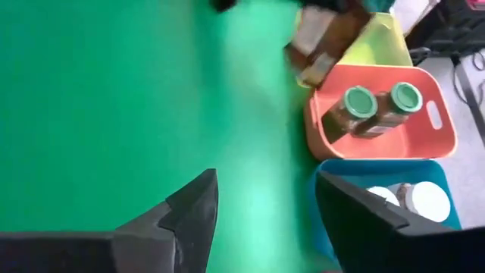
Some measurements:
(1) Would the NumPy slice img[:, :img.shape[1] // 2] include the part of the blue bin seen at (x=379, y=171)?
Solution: no
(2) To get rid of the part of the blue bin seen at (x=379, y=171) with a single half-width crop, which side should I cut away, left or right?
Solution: right
